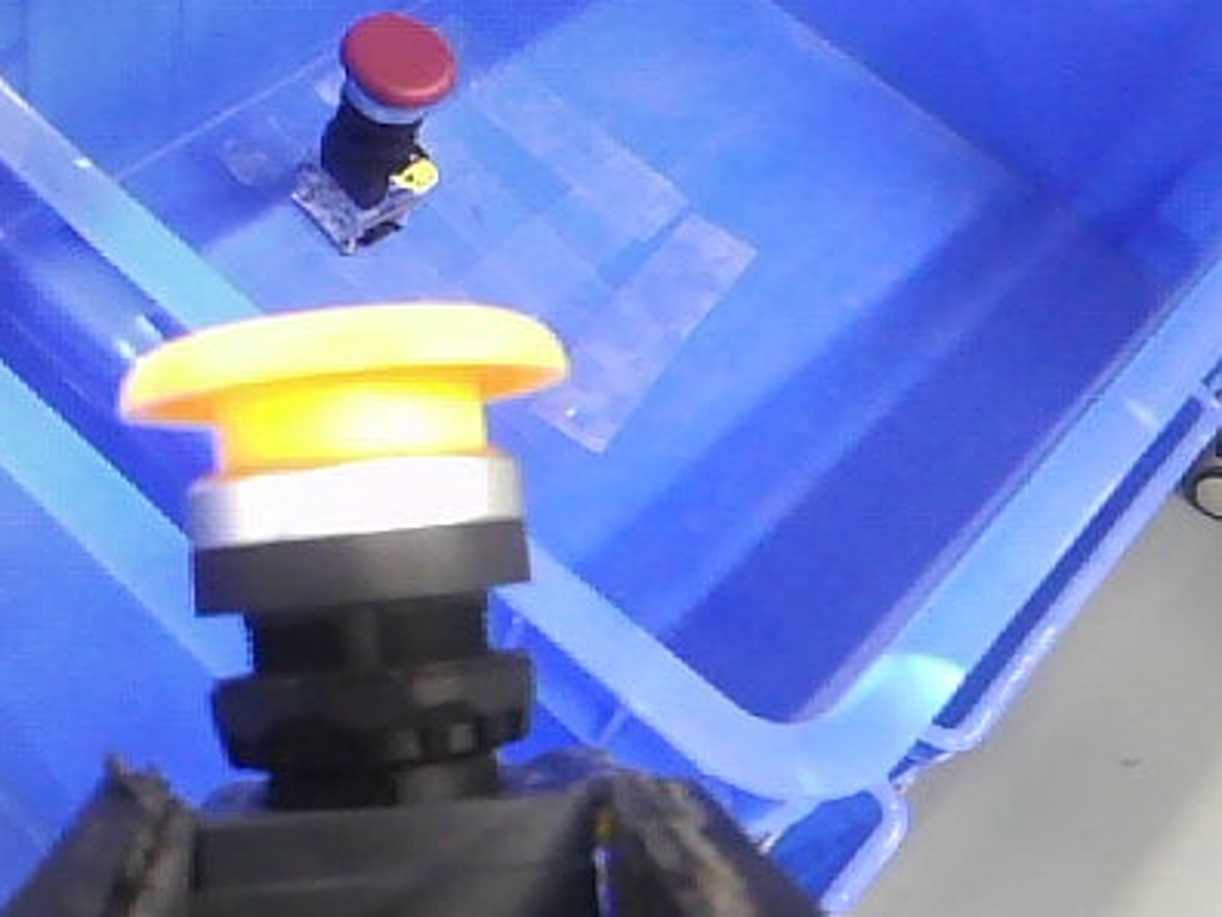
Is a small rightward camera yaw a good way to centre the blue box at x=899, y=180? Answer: yes
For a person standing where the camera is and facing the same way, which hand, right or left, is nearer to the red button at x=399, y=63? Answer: left
